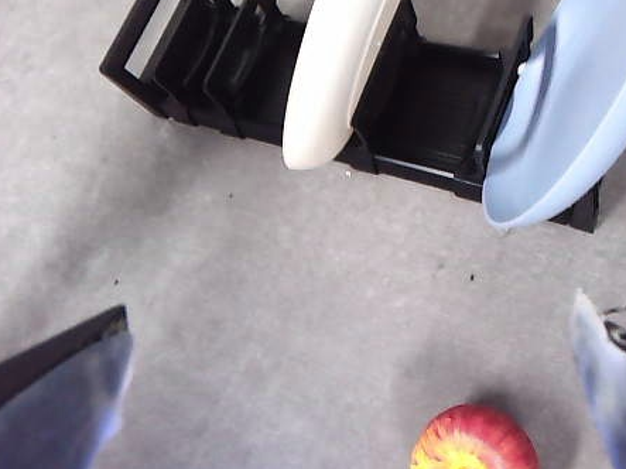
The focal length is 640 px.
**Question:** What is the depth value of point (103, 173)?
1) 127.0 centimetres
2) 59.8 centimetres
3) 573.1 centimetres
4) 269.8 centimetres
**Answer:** 2

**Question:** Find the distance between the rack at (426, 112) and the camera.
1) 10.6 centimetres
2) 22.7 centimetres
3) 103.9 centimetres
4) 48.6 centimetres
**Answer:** 4

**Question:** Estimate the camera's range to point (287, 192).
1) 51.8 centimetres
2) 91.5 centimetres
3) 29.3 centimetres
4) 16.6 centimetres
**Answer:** 1

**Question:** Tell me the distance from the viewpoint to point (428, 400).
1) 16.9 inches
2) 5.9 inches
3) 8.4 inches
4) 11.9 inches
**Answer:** 1

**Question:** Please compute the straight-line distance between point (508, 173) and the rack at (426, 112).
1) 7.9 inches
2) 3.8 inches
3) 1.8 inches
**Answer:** 2

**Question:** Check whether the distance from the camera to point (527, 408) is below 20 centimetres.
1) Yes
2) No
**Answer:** 2

